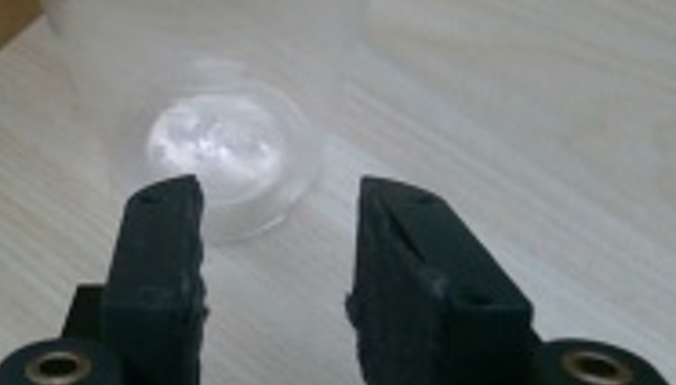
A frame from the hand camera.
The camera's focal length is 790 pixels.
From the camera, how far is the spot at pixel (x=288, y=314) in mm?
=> 165 mm
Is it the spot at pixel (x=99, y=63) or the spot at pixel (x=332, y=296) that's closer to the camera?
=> The spot at pixel (x=99, y=63)
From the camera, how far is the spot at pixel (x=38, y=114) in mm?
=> 185 mm
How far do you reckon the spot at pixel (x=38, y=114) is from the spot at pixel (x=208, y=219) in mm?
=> 57 mm
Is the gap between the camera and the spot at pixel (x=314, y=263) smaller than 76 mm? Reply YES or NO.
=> NO
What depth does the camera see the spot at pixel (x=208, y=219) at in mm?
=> 162 mm
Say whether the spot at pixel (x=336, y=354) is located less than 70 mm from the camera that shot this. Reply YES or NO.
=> NO
